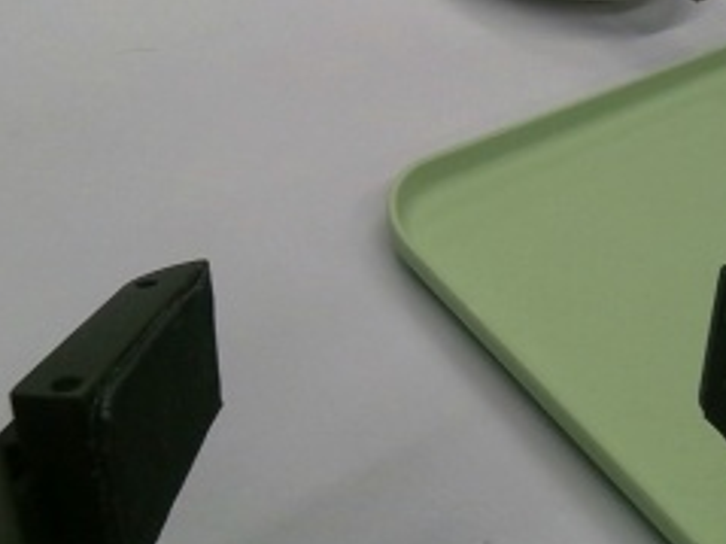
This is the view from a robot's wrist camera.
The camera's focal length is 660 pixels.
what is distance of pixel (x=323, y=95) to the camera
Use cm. 29.2 cm
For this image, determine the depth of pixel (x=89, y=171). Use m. 0.243 m
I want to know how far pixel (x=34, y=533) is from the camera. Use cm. 6.9 cm
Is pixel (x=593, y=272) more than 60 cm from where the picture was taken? Nope
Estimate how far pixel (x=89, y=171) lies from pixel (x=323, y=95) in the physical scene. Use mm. 103 mm
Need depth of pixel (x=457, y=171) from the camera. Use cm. 25.2 cm
